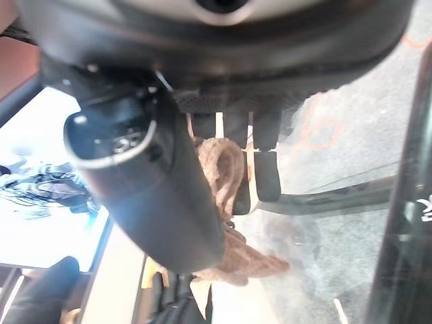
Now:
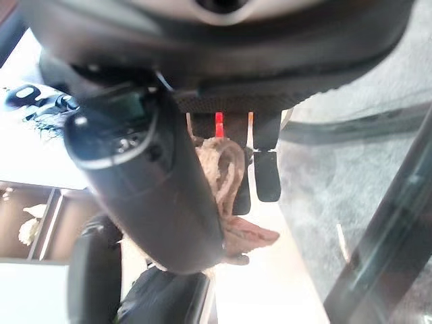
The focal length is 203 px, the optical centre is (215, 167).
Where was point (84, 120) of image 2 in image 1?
on the gripper
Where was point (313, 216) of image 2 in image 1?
[307, 295]
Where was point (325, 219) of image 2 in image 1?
[320, 299]
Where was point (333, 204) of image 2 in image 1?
[326, 281]
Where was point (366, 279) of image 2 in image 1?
out of view
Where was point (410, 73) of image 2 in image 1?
[368, 150]
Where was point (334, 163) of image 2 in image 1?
[318, 234]
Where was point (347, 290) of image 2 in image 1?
out of view
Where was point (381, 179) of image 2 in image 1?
[366, 252]
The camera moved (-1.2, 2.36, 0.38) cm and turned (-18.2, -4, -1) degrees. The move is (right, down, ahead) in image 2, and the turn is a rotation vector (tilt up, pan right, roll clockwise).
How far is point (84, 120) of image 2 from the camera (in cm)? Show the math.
Match in image 1: it moves with the camera, so can't triangulate
Depth by eye ≈ 5.6 cm
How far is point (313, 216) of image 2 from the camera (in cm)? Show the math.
Match in image 1: (307, 295)
Lens distortion: small
With the camera's turn undone = (307, 295) rotated by (18.2, 4, 1) degrees = (310, 222)
Shift in y = 222 − 216 = 6 px, too small to triangulate
Depth by eye ≈ 75.5 cm
